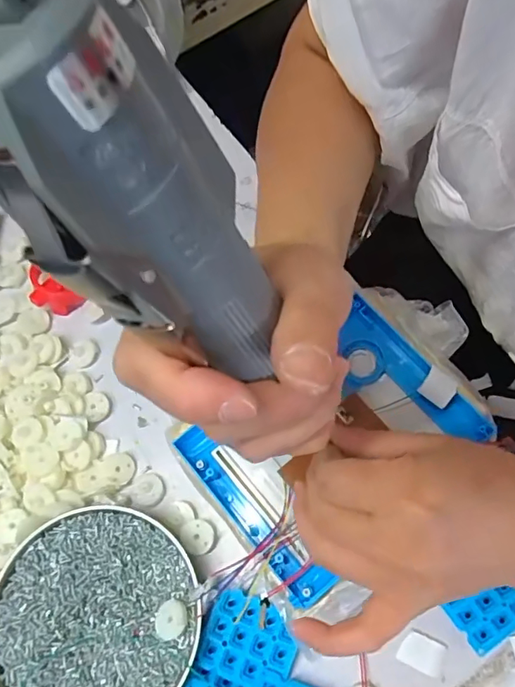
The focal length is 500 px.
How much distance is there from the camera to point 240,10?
559mm

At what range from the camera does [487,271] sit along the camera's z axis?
0.339m

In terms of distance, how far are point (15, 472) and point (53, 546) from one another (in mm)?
66

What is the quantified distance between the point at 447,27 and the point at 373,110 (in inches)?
2.19

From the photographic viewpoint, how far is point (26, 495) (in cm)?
35.4

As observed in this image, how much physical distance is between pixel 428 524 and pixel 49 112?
0.193m

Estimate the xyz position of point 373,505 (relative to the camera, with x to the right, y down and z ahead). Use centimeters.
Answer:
(5.2, 7.2, 20.9)

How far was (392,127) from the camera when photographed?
32.0 cm

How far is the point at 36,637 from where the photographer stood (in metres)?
0.314

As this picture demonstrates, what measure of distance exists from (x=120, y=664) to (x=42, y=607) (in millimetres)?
63

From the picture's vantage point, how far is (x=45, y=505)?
348 millimetres

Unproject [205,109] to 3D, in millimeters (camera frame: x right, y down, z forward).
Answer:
(-45, -213, 486)

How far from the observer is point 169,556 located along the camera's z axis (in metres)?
0.329

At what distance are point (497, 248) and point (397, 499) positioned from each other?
199 mm

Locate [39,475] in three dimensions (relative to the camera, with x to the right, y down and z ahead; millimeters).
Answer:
(-152, 97, 358)

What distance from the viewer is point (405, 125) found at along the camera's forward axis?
1.060ft

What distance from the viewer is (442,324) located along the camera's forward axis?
340mm
